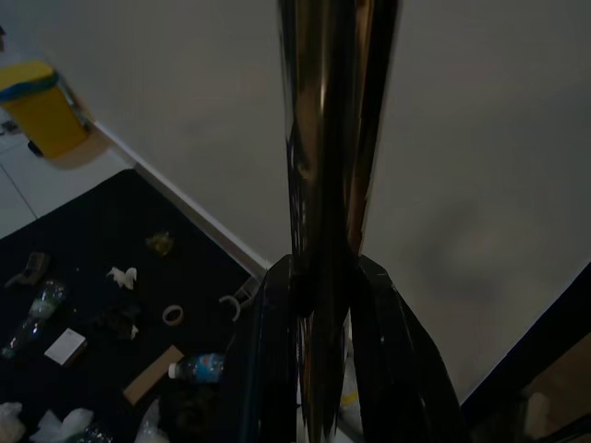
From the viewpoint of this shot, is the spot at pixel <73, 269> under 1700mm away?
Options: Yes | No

Yes

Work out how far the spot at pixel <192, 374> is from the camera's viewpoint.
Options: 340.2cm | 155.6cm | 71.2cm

71.2cm

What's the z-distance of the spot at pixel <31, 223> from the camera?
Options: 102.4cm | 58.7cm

102.4cm

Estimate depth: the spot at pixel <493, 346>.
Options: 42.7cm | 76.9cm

42.7cm

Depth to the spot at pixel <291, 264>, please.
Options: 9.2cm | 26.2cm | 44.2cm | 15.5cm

9.2cm

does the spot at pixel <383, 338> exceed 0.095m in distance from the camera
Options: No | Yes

No

